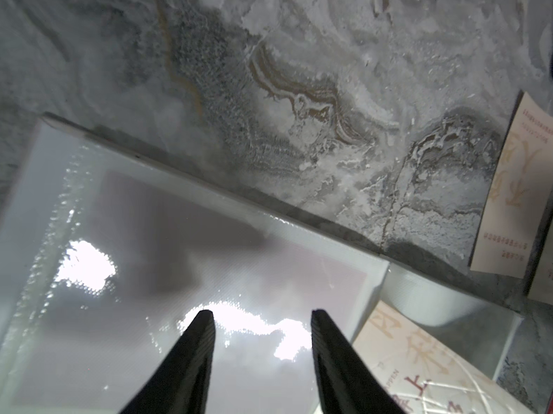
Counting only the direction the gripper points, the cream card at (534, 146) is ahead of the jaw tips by 6 in.
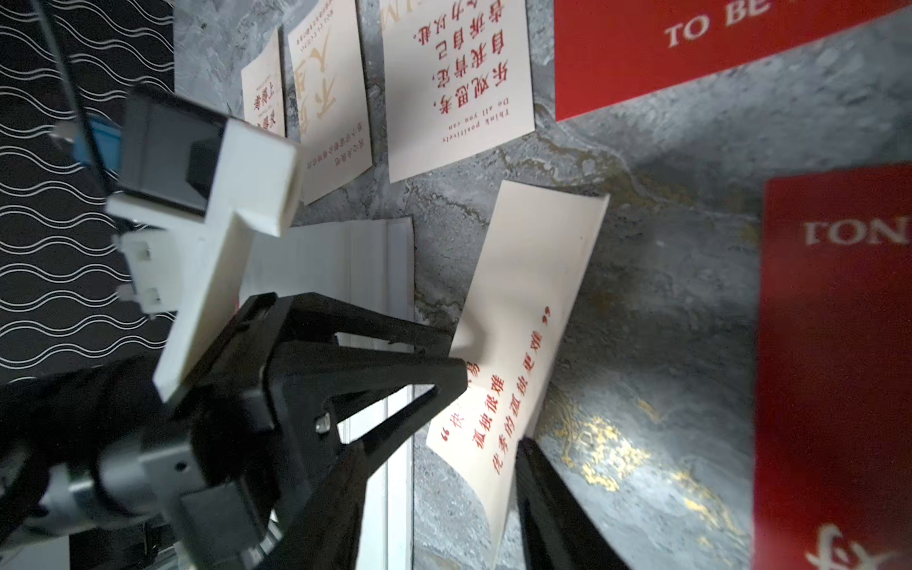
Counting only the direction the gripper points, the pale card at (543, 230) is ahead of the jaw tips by 3 in.
